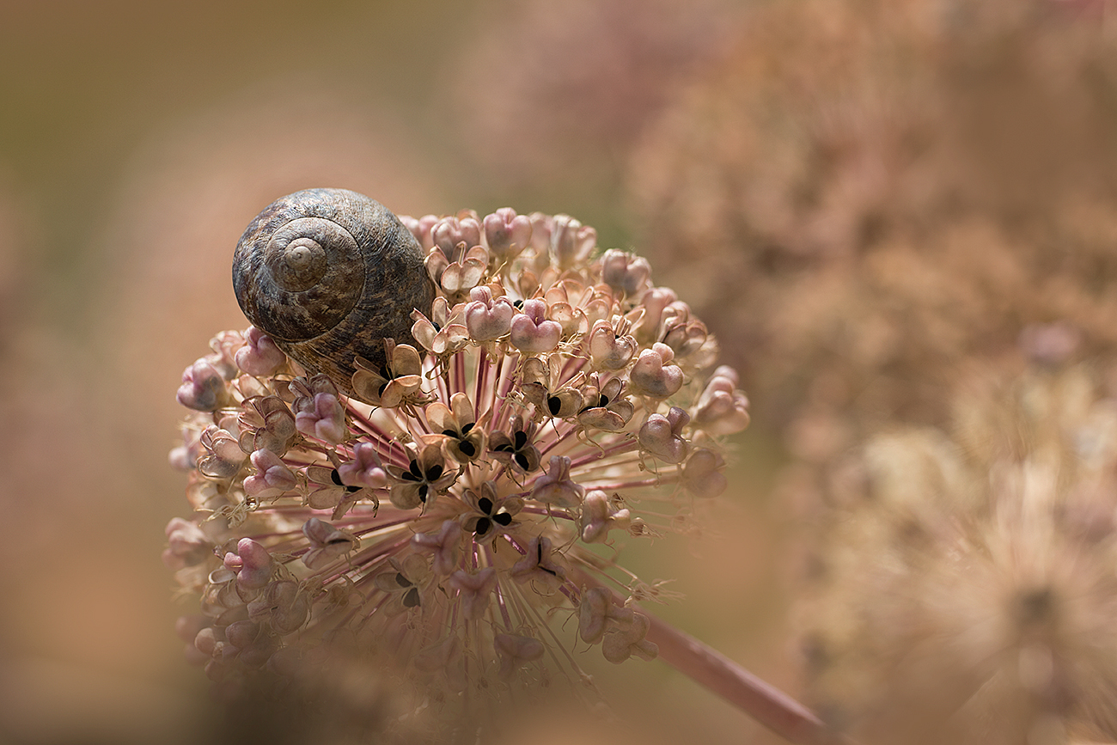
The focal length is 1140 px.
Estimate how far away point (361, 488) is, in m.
0.148
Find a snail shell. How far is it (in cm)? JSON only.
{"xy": [331, 278], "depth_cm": 13.9}
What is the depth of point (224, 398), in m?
0.158
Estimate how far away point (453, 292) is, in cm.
15.4
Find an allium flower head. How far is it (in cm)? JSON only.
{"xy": [456, 468], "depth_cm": 15.3}
